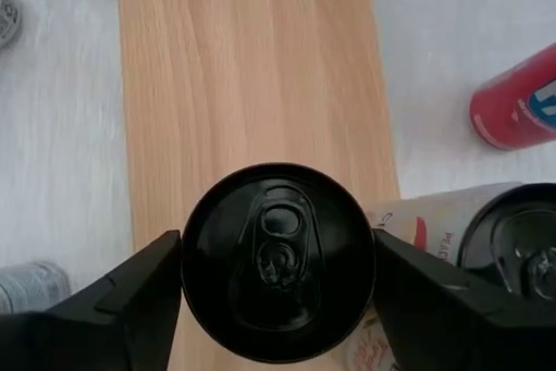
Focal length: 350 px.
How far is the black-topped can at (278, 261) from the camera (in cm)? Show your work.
Real size ≈ 5.5 cm
Opposite edges: (278, 164), (278, 362)
Size in pixels = 362 - 164 = 198 px
Distance = focal length * real size / size in pixels = 350 * 5.5 / 198 = 9.7 cm
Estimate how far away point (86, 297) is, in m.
0.066
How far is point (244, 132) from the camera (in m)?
0.259
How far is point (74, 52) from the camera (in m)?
0.306
